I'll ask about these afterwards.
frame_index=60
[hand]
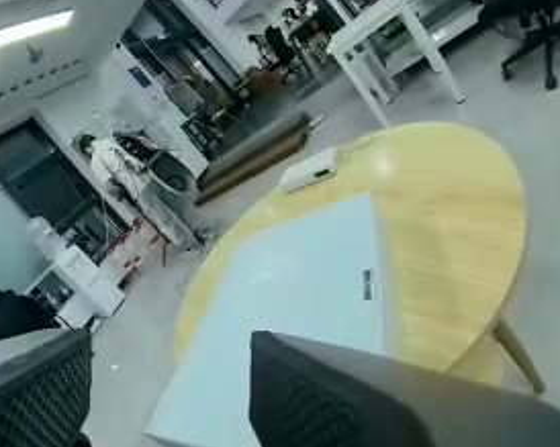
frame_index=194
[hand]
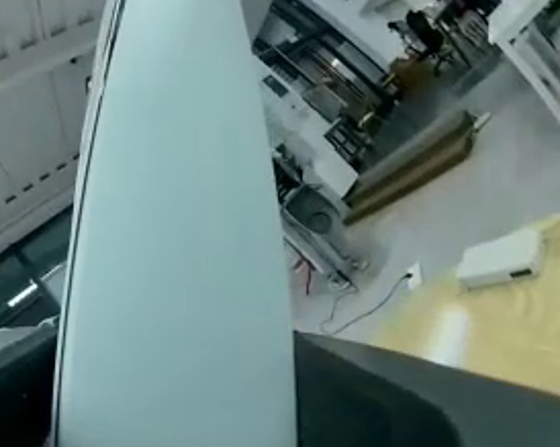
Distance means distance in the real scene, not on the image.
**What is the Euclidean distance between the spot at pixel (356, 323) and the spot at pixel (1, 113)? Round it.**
About 11 ft.

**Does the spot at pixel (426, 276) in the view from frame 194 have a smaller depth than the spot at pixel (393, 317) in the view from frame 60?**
No.

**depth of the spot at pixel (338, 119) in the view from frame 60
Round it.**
About 11 ft.

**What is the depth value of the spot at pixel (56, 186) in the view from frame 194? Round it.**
About 10 ft.

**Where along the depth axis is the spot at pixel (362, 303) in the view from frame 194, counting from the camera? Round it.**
About 8 ft.

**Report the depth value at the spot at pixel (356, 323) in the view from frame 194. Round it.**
About 8 ft.

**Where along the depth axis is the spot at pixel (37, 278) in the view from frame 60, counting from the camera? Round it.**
About 10 ft.

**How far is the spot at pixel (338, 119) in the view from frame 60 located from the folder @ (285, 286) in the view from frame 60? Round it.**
About 11 ft.

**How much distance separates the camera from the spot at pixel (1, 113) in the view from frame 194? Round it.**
About 6 ft.

